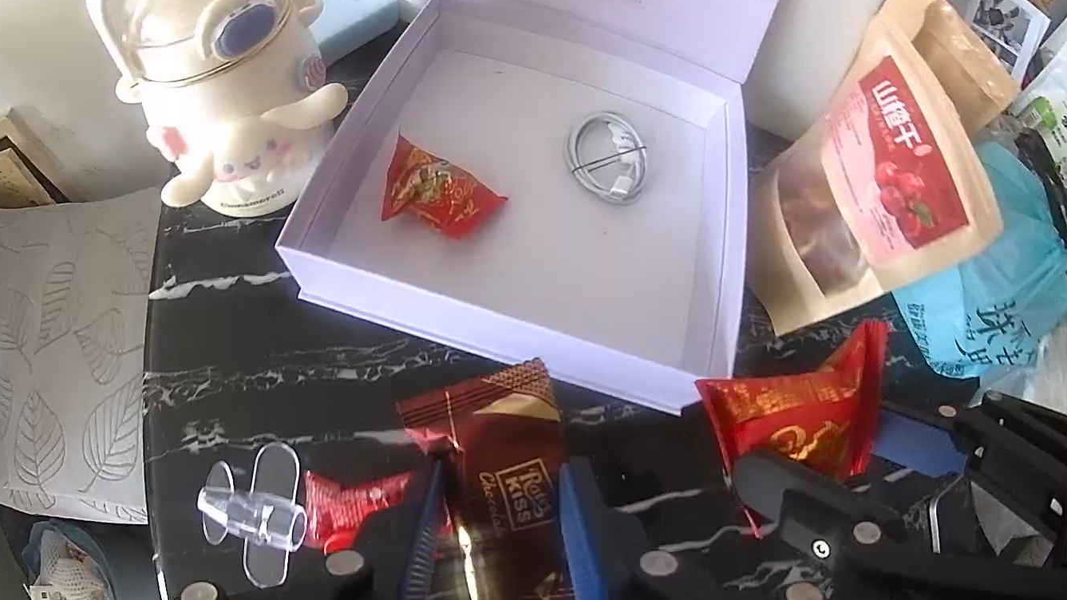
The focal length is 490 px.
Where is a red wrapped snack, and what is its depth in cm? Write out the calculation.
Pixel: (438, 195)
Edges: (386, 174), (482, 225)
Apparent span = √((482 - 386)² + (225 - 174)²) = 109 px
True span ≈ 5.8 cm
Distance from the camera = focal length · true span / apparent span = 490 · 5.8 / 109 = 26.1 cm
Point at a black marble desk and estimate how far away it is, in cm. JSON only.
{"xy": [215, 383], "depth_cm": 23.3}
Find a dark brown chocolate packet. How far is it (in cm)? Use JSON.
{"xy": [507, 503], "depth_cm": 11.0}
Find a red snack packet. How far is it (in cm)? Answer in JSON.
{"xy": [798, 418], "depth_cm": 11.5}
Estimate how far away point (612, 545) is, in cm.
8.0
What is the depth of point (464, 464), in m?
0.114
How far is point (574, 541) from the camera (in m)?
0.088
